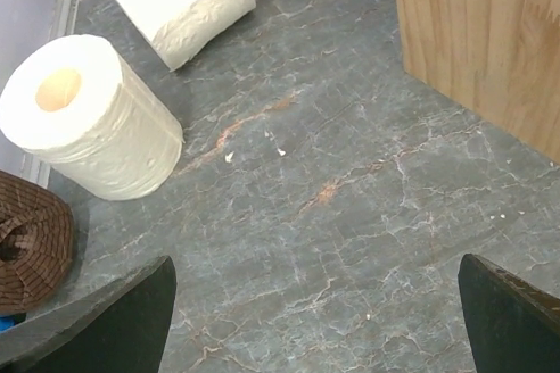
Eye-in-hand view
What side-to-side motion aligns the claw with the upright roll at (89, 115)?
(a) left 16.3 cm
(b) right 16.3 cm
a
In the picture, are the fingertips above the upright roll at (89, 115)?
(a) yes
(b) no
b
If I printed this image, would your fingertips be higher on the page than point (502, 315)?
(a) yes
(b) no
a
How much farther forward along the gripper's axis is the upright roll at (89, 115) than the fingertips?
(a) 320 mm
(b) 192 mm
b
